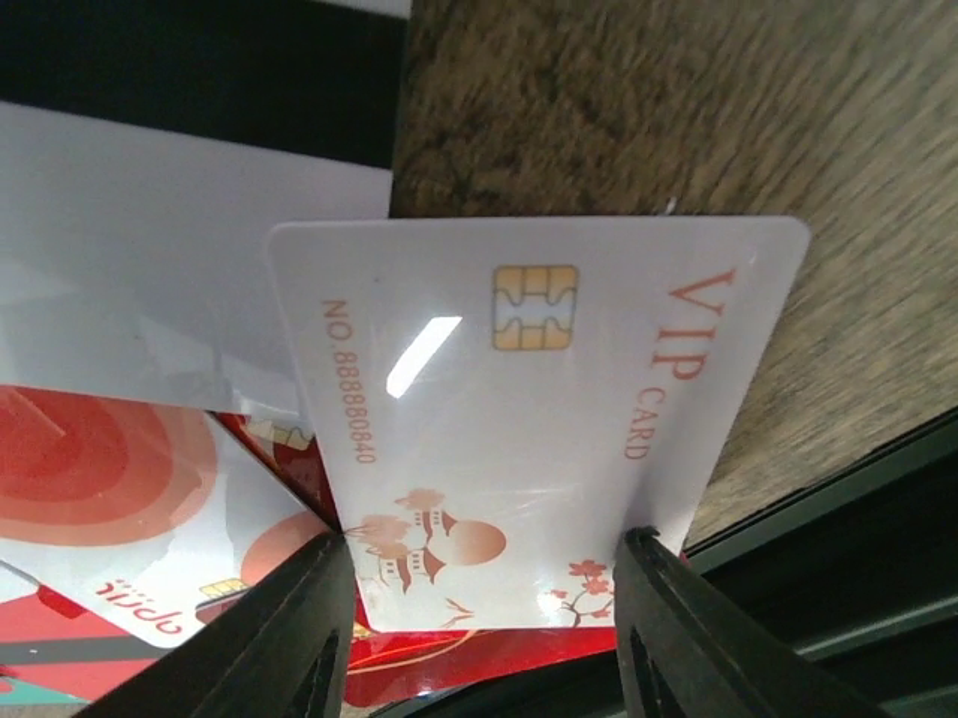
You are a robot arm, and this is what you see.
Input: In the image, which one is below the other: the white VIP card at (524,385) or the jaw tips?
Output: the jaw tips
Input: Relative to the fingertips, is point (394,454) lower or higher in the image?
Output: higher
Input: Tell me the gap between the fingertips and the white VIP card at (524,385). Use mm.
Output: 41 mm
